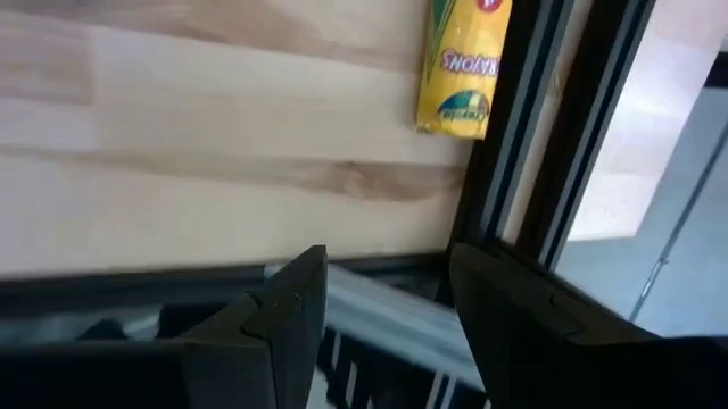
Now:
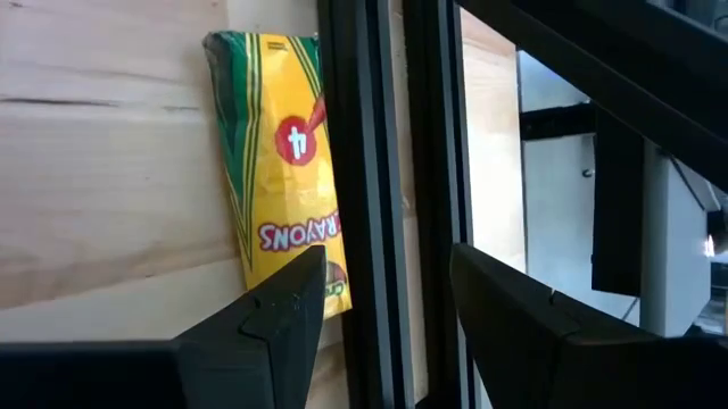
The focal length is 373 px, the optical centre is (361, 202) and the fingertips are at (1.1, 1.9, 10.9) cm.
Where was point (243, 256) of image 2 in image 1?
[424, 73]
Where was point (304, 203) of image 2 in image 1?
[480, 42]
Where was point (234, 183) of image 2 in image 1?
[435, 13]
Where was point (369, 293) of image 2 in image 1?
[499, 133]
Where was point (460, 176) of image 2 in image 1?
[616, 73]
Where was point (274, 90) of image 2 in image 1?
out of view
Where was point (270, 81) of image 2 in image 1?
out of view
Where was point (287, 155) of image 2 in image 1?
[479, 1]
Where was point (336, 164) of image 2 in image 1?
[510, 23]
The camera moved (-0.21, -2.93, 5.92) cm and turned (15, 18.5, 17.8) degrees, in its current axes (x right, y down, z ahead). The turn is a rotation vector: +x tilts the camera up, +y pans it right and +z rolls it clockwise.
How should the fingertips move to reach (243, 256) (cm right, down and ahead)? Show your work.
Match in image 1: (424, 73)
Lens distortion: small
Corrected for the turn = (424, 73) rotated by (-15, -18.5, -17.8) degrees = (278, 180)
Parallax in y = 180 - 256 = -76 px
Pixels from centre = 180 - 202 = -22 px
Depth = (focal length * move down - pixels from centre * move ahead) / parallax = (373 * (-2.93) - (-22) * 5.92) / (-76) = (-1092.89 - (-130.24)) / (-76) = -962.65 / (-76) = 12.7 cm
Right of the camera = (x - centre x) * depth / focal length = (243 - 361) * 12.7 / 373 = -4.0 cm
Down from the camera = (y - centre y) * depth / focal length = (256 - 202) * 12.7 / 373 = 1.8 cm
Offset = (right, down, depth) - fingertips = (-4.0, 1.8, 12.7) - (1.1, 1.9, 10.9) = (-5.1, -0.1, 1.8) cm
Between the fingers? no
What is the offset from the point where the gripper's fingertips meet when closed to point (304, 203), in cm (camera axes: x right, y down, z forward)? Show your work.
Match in image 1: (480, 42)
Lens distortion: small
Corrected for the turn = (480, 42) rotated by (-15, -18.5, -17.8) degrees = (319, 143)
Parallax in y = 143 - 203 = -60 px
Pixels from centre = 143 - 202 = -59 px
Depth = (focal length * move down - pixels from centre * move ahead) / parallax = (373 * (-2.93) - (-59) * 5.92) / (-60) = (-1092.89 - (-349.28)) / (-60) = -743.61 / (-60) = 12.4 cm
Right of the camera = (x - centre x) * depth / focal length = (304 - 361) * 12.4 / 373 = -1.9 cm
Down from the camera = (y - centre y) * depth / focal length = (203 - 202) * 12.4 / 373 = 0.0 cm
Offset = (right, down, depth) - fingertips = (-1.9, 0.0, 12.4) - (1.1, 1.9, 10.9) = (-3.0, -1.9, 1.5) cm
Between the fingers? no
